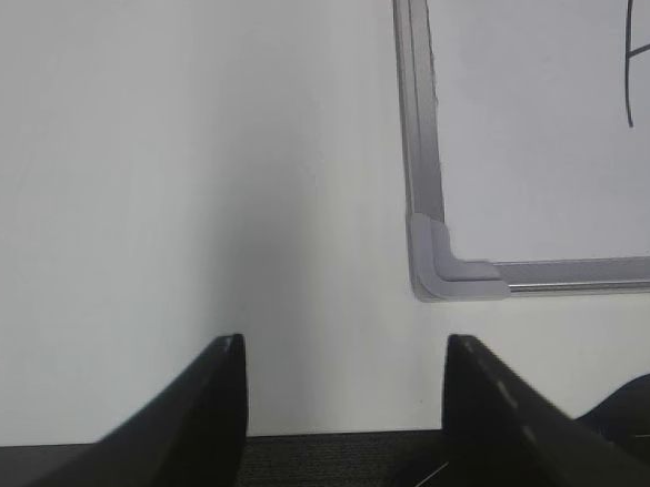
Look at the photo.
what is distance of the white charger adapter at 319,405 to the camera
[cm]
The camera can't see the white charger adapter from here.
